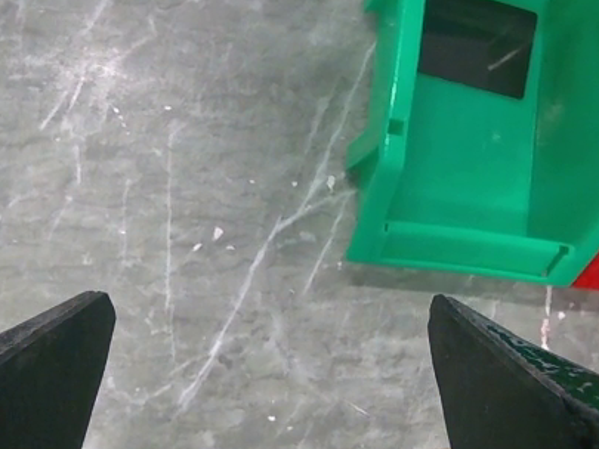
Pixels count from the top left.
depth at the spot at [237, 152] ... 31 centimetres
range to the spot at [434, 265] ... 29 centimetres
distance camera to the spot at [536, 58] ... 34 centimetres
the spot at [110, 220] depth from viewpoint ... 30 centimetres
dist the spot at [536, 58] to the spot at [237, 152] ... 18 centimetres
